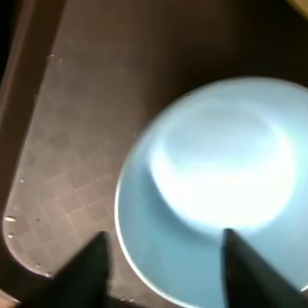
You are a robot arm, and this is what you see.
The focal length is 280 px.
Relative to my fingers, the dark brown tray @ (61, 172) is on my left.
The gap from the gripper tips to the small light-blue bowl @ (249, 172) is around 94 millimeters.
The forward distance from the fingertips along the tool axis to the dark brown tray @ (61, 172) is 80 millimeters.
